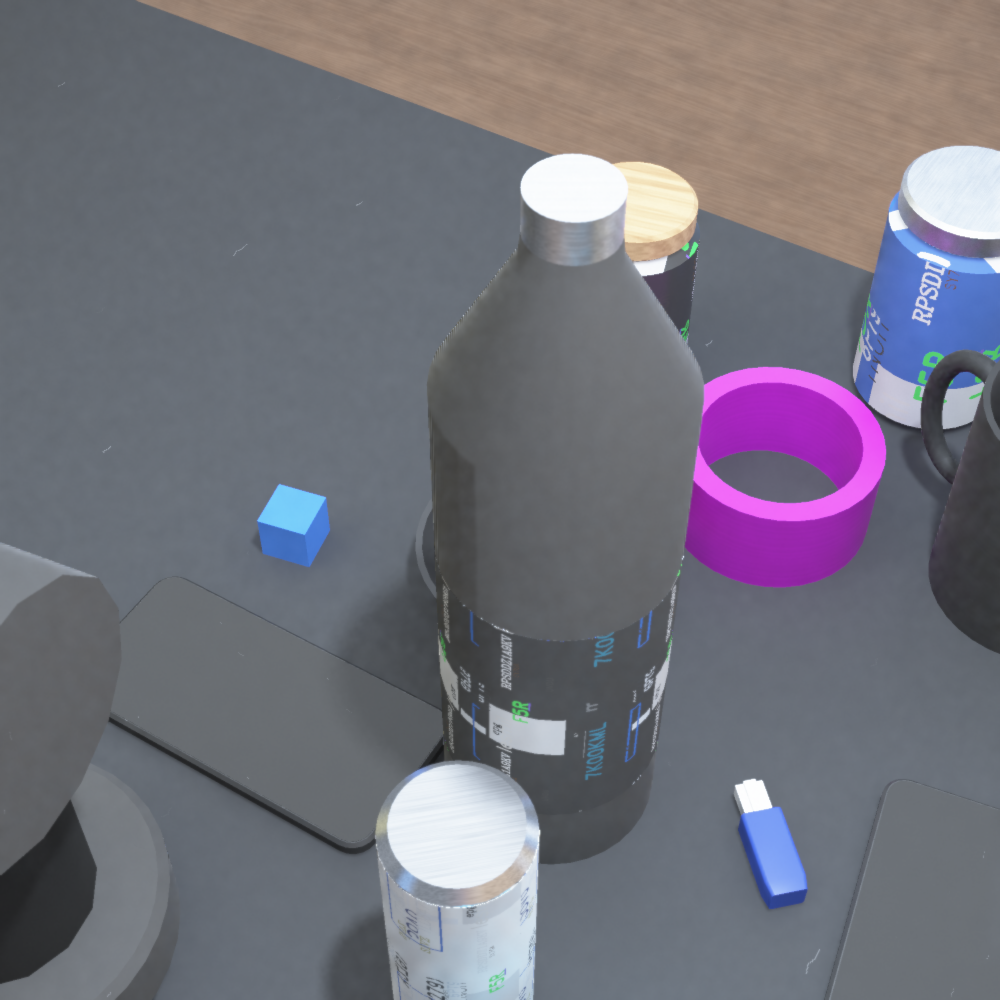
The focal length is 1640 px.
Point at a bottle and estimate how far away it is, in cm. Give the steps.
Pixel: (562, 512)
Edge pixels: (433, 509), (689, 509)
Span in the image = 689 - 433 = 256 px
Actual span ≈ 8.4 cm
Depth = focal length × actual span / span in the image = 1640 × 8.4 / 256 = 53.8 cm
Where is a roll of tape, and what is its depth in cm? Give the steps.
Pixel: (805, 434)
Edge pixels: (774, 586), (801, 371)
Span in the image = √((801 - 774)² + (586 - 371)²) = 217 px
Actual span ≈ 10.6 cm
Depth = focal length × actual span / span in the image = 1640 × 10.6 / 217 = 80.1 cm
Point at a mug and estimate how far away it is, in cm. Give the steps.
Pixel: (969, 503)
Edge pixels: (960, 350), (960, 630)
Span in the image = 630 - 350 = 280 px
Actual span ≈ 12.6 cm
Depth = focal length × actual span / span in the image = 1640 × 12.6 / 280 = 73.8 cm
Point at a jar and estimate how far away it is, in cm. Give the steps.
Pixel: (934, 285)
Edge pixels: (911, 425), (975, 146)
Span in the image = √((975 - 911)² + (425 - 146)²) = 286 px
Actual span ≈ 13.8 cm
Depth = focal length × actual span / span in the image = 1640 × 13.8 / 286 = 79.1 cm
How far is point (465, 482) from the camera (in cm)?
50.9
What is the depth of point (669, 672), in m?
0.729
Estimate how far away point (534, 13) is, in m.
2.350
